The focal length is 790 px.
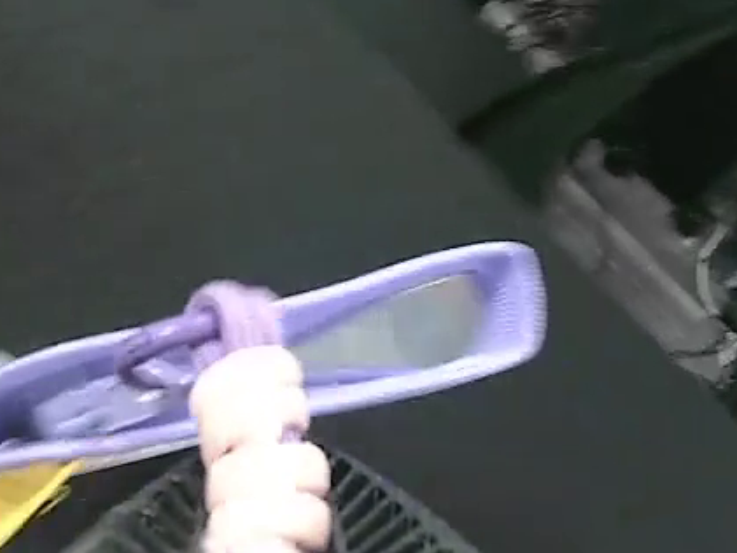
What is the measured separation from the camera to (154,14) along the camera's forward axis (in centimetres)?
46.5

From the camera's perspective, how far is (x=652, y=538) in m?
0.41

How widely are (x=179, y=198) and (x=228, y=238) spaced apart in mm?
33

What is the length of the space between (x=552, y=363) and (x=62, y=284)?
0.857 feet

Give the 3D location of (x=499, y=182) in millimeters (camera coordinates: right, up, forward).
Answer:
(81, 58, 501)

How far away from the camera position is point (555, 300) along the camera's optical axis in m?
0.47

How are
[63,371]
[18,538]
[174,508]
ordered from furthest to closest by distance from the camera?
[18,538]
[63,371]
[174,508]

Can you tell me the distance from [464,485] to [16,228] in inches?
9.68

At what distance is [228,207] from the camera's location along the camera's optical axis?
41.5 cm

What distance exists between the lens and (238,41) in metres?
0.48

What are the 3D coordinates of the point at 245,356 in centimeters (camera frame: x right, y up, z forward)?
(-2.1, -1.3, 13.1)

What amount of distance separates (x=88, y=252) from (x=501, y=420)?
0.22 metres

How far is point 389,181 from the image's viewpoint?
0.47m

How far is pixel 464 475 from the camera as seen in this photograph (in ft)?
1.27

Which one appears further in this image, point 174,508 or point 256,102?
point 256,102

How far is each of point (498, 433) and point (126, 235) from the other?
212 mm

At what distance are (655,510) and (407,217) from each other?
20.6 centimetres

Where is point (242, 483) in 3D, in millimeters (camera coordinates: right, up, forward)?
(-18, -29, 109)

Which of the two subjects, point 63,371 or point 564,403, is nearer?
point 63,371

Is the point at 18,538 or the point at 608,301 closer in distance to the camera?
the point at 18,538

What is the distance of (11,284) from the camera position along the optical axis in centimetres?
35.0

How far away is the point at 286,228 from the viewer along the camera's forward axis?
0.42 metres

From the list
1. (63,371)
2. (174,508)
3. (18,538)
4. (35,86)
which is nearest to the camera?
(174,508)
